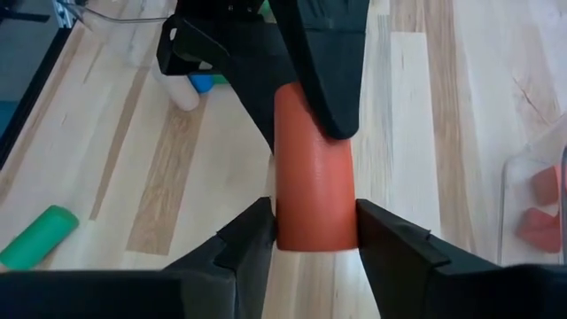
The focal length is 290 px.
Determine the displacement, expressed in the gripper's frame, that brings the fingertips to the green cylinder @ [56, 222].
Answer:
9.5 in to the left, 4.0 in down and 5.8 in forward.
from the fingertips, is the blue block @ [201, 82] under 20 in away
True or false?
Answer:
True.
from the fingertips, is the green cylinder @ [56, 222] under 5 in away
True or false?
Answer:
False.
